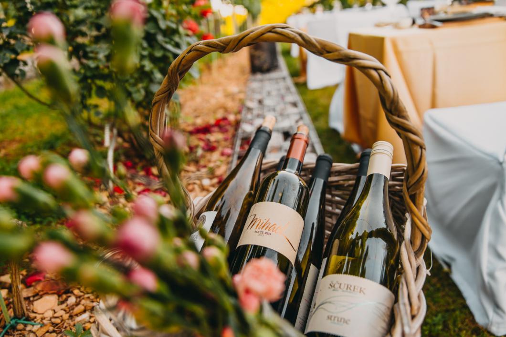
In this photo, of the green glass wine bottle at (308, 250) and the woven basket handle at (327, 54), the more distant one is the green glass wine bottle.
Measured from the camera, the spot at pixel (223, 207) is 0.638 m away.
The camera sees the spot at pixel (338, 194) at a depth of 0.671 m.
The spot at pixel (468, 284) lies at roughly 0.767 m from the camera.
